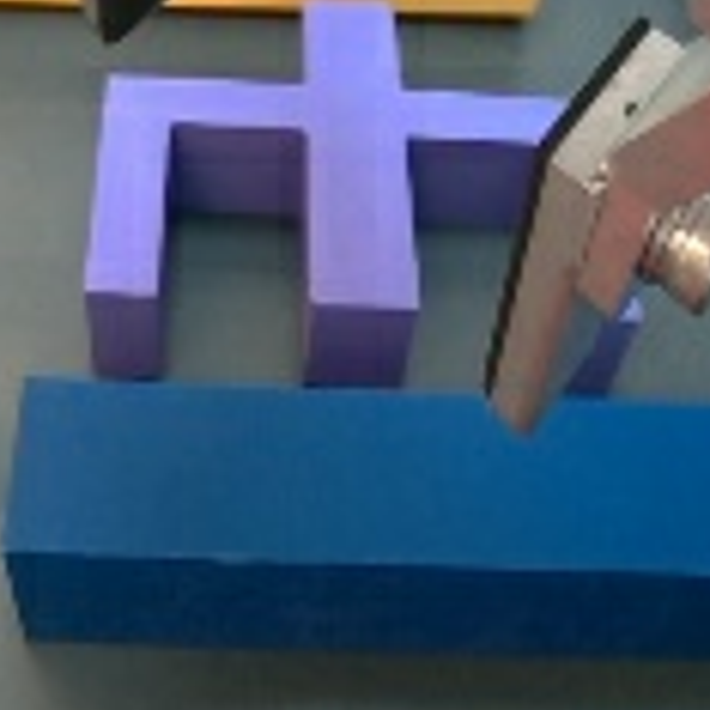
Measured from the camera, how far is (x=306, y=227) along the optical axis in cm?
28.6

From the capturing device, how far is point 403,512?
0.228m

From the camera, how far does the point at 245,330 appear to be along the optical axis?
29.2 cm

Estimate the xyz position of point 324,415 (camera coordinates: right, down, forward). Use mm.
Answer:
(-8, 11, 237)

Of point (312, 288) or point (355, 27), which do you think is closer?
point (312, 288)

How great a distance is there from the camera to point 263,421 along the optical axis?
0.766 feet

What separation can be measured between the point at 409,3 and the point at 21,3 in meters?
0.147

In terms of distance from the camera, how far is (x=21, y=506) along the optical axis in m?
0.214

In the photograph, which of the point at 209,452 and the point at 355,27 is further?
the point at 355,27

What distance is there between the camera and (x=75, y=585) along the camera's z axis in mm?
220

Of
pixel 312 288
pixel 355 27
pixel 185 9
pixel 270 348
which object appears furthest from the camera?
pixel 185 9

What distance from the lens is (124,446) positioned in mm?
225

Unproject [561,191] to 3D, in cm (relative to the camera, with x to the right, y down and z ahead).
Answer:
(2.5, -1.5, 11.8)

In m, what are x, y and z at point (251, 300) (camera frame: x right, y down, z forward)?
(-0.033, -0.013, 0.298)

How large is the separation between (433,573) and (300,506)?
33mm

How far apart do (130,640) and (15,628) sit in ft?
0.100

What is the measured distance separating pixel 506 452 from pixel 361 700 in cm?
6.0

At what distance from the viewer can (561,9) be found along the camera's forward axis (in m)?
0.384

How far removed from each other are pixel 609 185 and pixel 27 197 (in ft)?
0.777

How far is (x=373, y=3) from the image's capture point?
32.5 cm

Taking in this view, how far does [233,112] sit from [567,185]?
19.0cm

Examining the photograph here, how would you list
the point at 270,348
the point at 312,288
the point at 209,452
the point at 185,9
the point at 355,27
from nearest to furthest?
the point at 209,452 < the point at 312,288 < the point at 270,348 < the point at 355,27 < the point at 185,9
